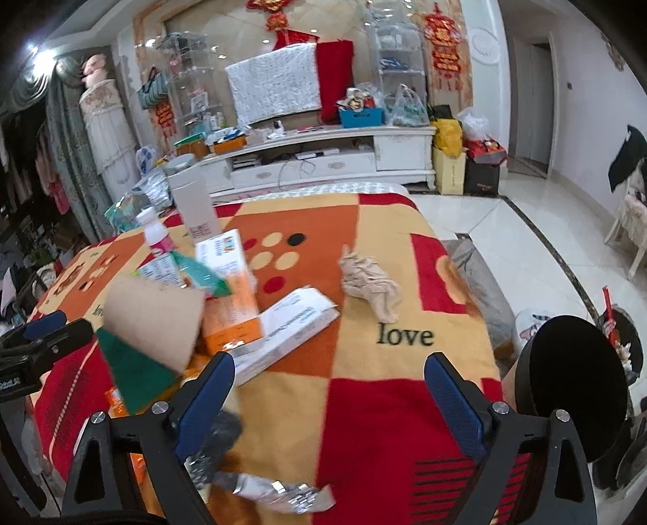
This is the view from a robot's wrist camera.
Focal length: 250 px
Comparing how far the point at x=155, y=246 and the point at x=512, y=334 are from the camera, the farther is the point at x=512, y=334.
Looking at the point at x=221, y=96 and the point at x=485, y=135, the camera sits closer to the point at x=485, y=135.
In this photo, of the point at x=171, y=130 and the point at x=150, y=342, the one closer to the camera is the point at x=150, y=342.
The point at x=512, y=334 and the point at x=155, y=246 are 35.6 inches apart.
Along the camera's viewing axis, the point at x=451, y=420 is 3.1 inches out.
